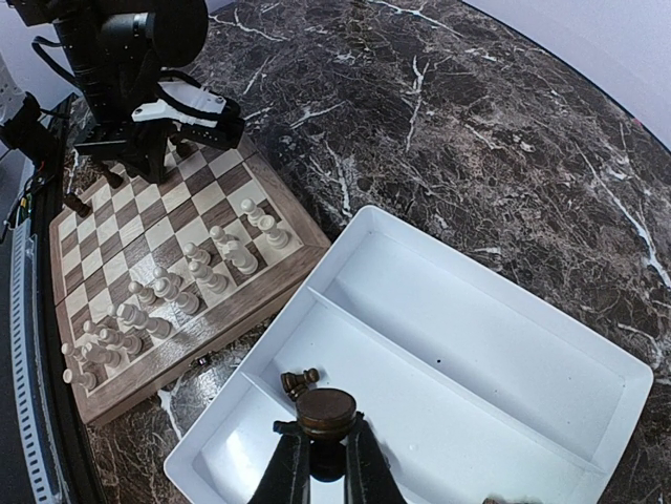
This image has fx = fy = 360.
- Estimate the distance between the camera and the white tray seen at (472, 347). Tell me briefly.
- Estimated at 248 mm.
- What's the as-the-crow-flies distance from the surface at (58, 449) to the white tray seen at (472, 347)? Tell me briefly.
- They're about 422 mm apart.
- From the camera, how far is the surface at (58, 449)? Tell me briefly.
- The camera is 270 mm from the surface at (58, 449).
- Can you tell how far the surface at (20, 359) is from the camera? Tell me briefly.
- Its depth is about 329 mm.
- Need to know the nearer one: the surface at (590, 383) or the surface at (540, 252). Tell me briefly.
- Going with the surface at (590, 383).
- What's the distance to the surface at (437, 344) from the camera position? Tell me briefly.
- Looks like 254 mm.
